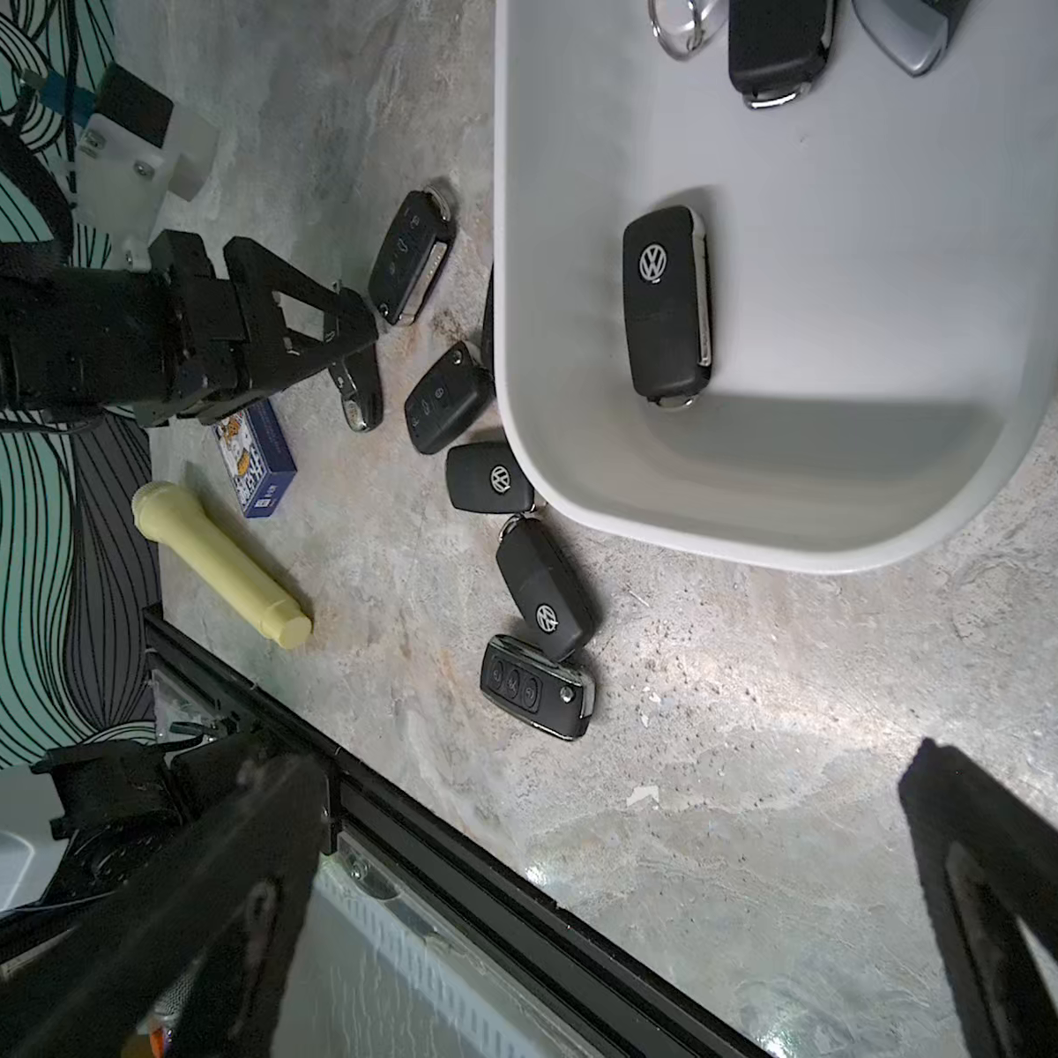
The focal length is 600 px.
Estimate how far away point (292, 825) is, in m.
0.092
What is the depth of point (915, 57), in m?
0.180
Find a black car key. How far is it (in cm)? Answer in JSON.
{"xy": [547, 592], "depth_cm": 28.1}
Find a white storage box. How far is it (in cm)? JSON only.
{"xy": [888, 204], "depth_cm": 19.3}
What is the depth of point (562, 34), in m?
0.222
